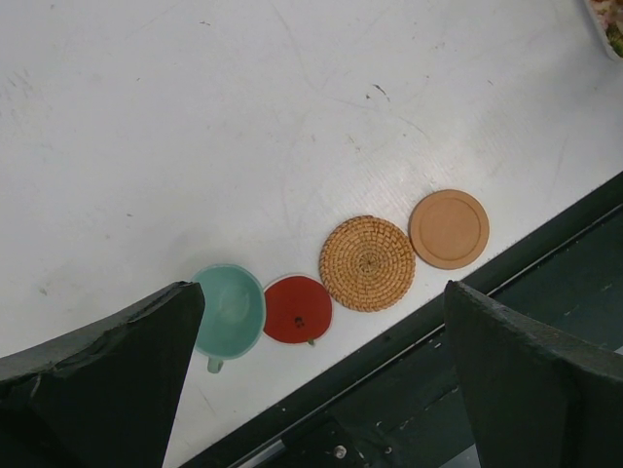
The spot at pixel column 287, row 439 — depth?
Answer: about 0.485 meters
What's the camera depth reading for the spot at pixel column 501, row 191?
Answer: about 0.476 meters
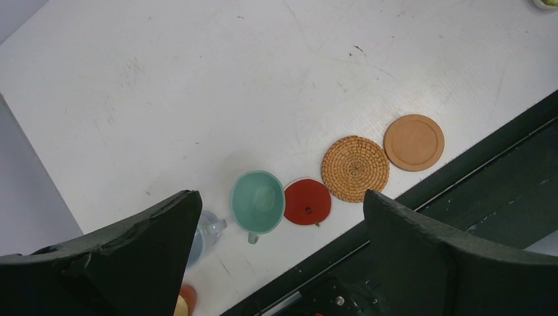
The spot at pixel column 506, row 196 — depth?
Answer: about 0.434 meters
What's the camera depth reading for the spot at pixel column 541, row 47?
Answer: about 0.428 meters
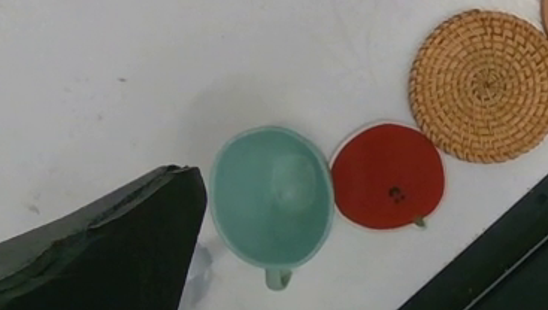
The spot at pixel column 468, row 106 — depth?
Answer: about 0.441 meters
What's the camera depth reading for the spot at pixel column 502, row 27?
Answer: about 0.426 meters
